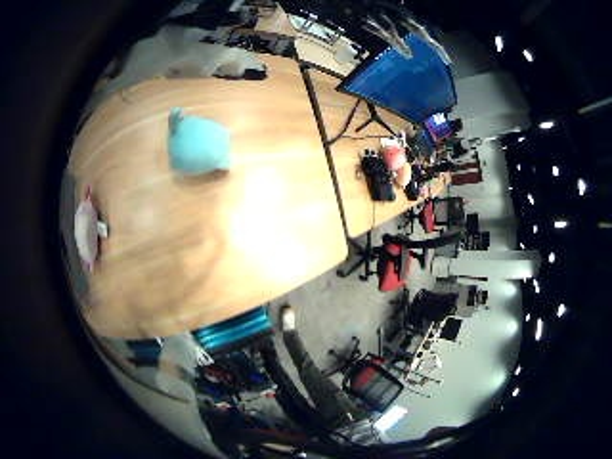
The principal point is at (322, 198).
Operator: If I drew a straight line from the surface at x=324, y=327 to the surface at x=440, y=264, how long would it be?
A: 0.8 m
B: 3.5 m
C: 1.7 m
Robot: B
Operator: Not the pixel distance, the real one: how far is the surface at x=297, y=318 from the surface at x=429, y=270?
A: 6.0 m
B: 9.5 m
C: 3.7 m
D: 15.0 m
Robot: C
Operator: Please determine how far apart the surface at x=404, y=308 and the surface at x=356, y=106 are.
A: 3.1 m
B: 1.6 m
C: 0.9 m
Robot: A
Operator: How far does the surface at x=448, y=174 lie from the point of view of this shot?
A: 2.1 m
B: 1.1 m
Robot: A
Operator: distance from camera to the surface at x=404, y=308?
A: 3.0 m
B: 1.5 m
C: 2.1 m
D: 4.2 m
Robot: C
